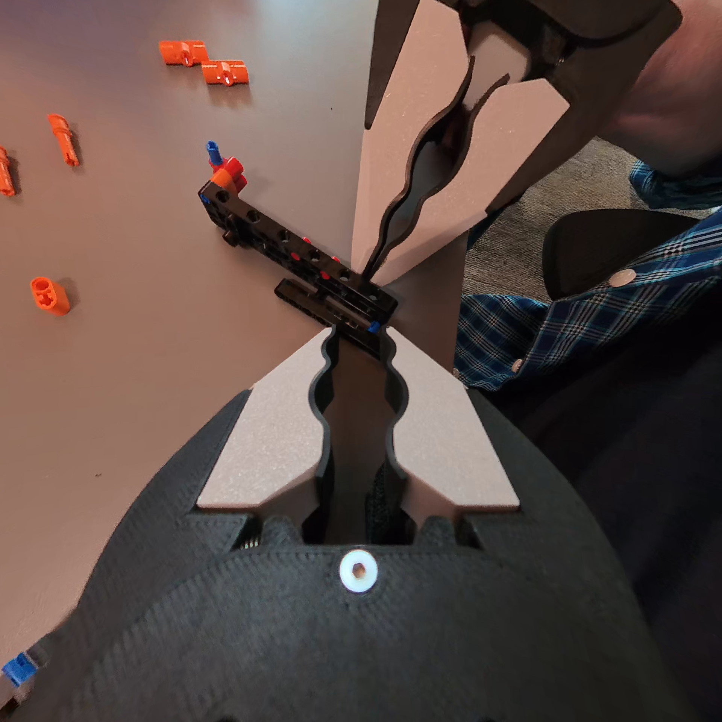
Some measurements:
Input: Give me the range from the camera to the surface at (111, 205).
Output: Close to 0.150m.
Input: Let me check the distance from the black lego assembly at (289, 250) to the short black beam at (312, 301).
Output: It comes to 0.026m.
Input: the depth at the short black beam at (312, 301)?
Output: It's about 0.149m away.
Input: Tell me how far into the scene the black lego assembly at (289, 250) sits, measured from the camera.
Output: Maybe 0.136m.
